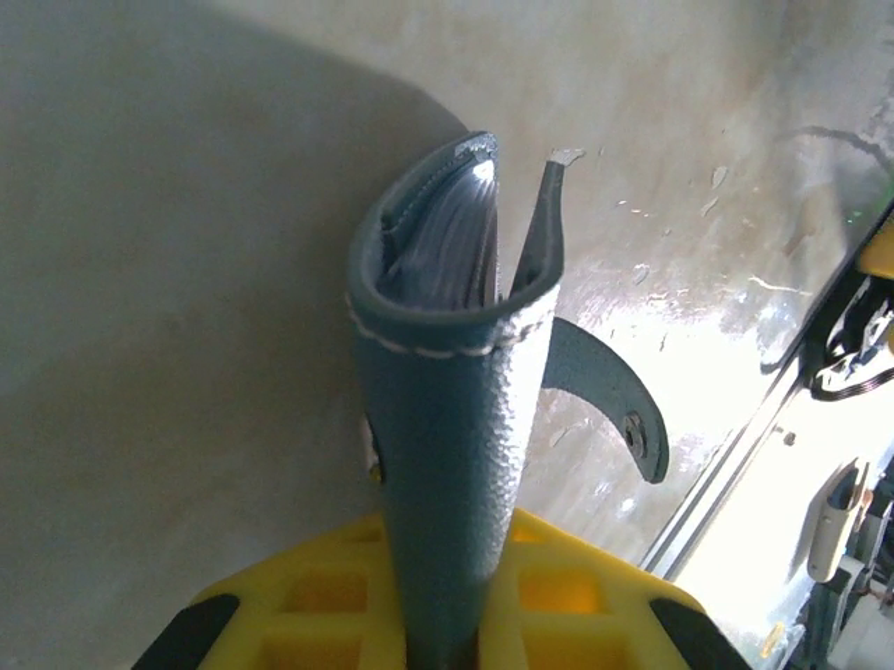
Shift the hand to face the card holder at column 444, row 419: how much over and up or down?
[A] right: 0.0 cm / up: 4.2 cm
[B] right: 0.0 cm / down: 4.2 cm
A

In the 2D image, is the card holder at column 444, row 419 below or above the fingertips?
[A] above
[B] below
A

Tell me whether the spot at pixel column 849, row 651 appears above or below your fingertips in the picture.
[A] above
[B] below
B

